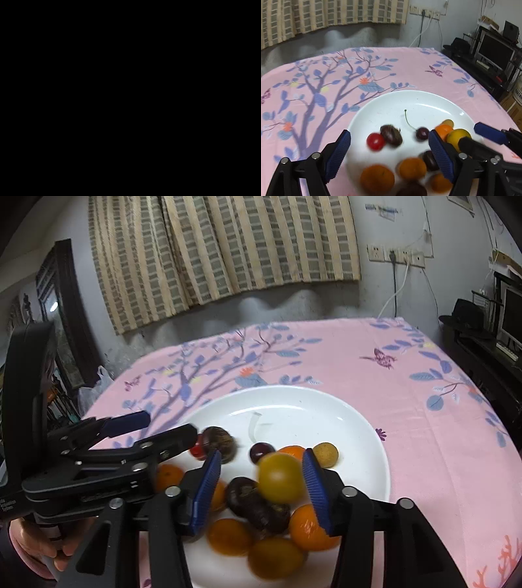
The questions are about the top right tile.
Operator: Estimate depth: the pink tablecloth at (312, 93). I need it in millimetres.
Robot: Maybe 267 millimetres.
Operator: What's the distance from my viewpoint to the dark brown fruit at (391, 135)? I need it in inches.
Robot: The camera is 7 inches from the dark brown fruit at (391, 135).
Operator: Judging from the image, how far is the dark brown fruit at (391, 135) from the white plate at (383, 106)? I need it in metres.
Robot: They're about 0.08 metres apart.
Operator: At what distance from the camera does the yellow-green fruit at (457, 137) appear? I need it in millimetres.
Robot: It's roughly 151 millimetres from the lens.
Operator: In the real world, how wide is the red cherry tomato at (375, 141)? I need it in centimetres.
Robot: Something like 3 centimetres.
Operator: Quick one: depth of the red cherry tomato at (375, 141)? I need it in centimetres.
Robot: I'd estimate 17 centimetres.
